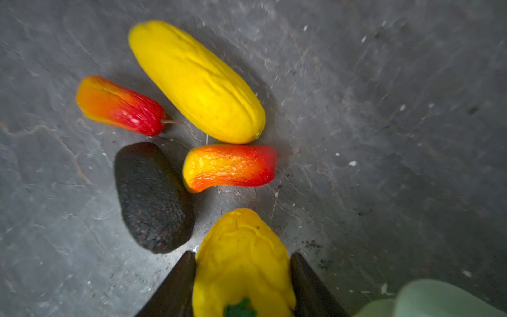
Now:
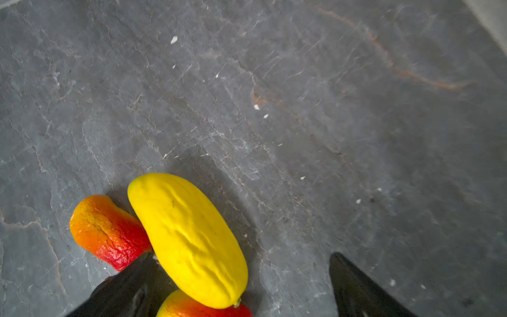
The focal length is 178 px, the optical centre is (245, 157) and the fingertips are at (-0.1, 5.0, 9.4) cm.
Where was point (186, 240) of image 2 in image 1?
[200, 65]
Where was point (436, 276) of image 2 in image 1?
[443, 94]
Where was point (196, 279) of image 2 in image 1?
[216, 96]
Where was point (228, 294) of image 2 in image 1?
[250, 116]
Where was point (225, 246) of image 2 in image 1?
[240, 81]
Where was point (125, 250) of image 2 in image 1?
[139, 109]
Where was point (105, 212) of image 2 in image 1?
[110, 82]
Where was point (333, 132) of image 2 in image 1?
out of view
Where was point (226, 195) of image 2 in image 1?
[230, 60]
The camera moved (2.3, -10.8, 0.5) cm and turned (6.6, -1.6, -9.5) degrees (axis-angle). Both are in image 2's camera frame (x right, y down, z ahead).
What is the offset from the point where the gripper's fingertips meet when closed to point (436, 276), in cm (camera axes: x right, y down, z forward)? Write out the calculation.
Match in image 1: (443, 94)
Lens distortion: small, but non-square pixels can throw off triangulation
Estimated depth: about 16.4 cm
Right of the camera: about 17.7 cm
Down from the camera: about 10.3 cm
Offset = (right, down, depth) - fingertips = (17.7, 10.3, 16.4) - (-0.1, 5.0, 9.4) = (17.8, 5.3, 7.0) cm
Between the fingers? no
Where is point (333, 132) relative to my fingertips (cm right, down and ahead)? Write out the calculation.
Match in image 1: out of view, so can't triangulate
Estimated depth: about 18.7 cm
Right of the camera = (x - centre x) * depth / focal length = (333 - 245) * 18.7 / 178 = 9.2 cm
Down from the camera = (y - centre y) * depth / focal length = (132 - 157) * 18.7 / 178 = -2.6 cm
Offset = (right, down, depth) - fingertips = (9.2, -2.6, 18.7) - (-0.1, 5.0, 9.4) = (9.3, -7.6, 9.3) cm
Between the fingers? no
